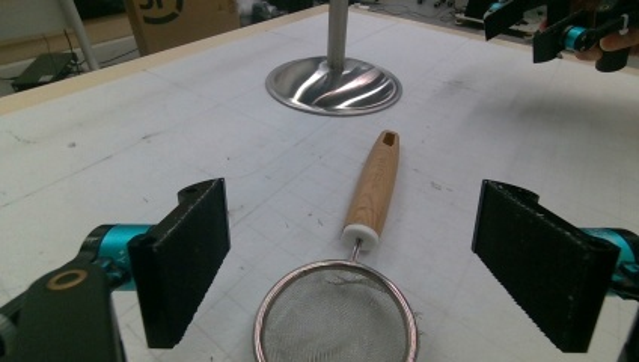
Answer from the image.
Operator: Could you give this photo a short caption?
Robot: A wooden-handled mesh strainer lies on a white tabletop between two black gripper fingers.
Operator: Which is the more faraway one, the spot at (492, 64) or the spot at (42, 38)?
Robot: spot at (42, 38)
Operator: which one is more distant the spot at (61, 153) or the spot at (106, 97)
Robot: spot at (106, 97)
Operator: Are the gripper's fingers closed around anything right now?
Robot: No, they're open.
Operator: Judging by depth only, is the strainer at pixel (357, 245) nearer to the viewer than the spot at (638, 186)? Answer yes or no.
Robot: Yes.
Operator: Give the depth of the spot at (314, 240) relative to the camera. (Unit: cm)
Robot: 19.6
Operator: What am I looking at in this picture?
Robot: It's a view past two black gripper jaws with teal parts onto a scuffed white table, where a fine mesh strainer lies in front of a shiny round metal base with a pole, with a cardboard box and another similar gripper in the background.
